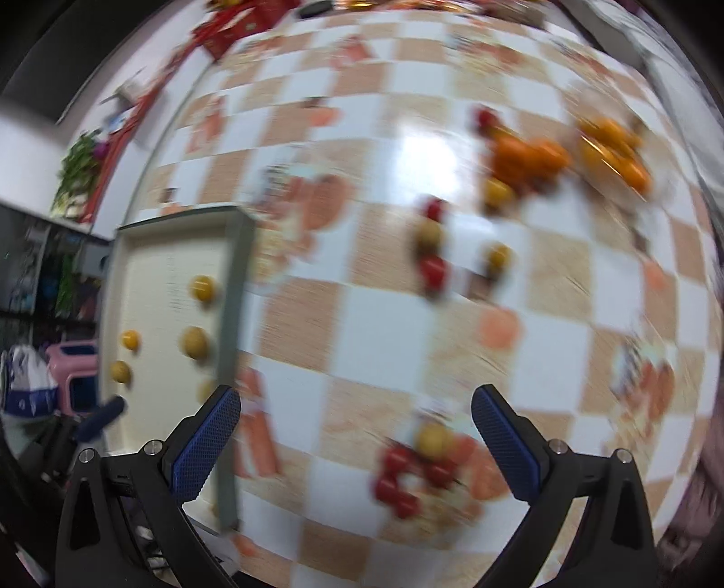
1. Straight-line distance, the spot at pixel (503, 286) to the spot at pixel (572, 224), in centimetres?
8.6 centimetres
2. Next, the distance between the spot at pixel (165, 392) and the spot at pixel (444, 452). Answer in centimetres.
25.9 centimetres
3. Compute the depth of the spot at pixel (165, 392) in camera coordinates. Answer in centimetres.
22.6 centimetres
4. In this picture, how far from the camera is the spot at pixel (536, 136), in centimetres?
17.5 centimetres
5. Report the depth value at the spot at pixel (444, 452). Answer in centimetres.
15.1 centimetres
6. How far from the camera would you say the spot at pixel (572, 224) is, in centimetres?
16.3 centimetres
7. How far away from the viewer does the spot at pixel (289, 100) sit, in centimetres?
24.4 centimetres
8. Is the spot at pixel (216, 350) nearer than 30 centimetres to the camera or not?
yes
